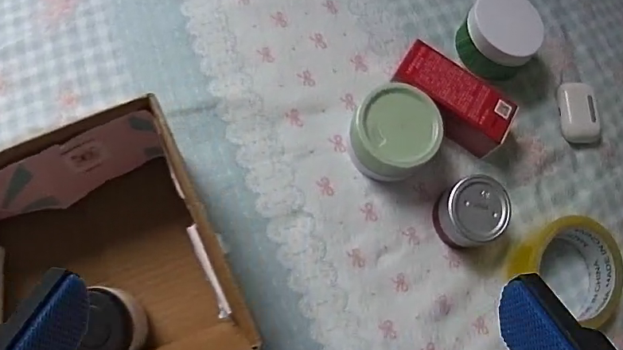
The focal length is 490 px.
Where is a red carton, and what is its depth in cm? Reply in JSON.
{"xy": [479, 114], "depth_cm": 36.8}
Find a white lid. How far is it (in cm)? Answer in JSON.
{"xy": [505, 28], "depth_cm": 38.0}
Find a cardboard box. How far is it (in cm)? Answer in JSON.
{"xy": [99, 200], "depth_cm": 35.6}
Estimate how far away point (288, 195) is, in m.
0.376
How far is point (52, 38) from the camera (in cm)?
40.1
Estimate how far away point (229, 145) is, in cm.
38.5
